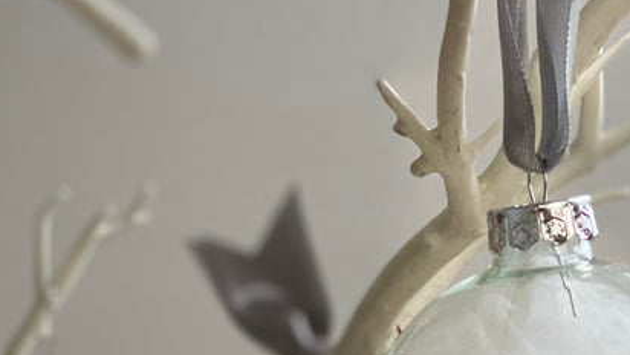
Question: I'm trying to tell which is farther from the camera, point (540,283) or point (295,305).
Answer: point (295,305)

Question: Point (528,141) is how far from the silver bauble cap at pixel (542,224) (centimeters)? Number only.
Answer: 1.6

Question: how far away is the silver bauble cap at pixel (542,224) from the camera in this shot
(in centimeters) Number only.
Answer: 48.0

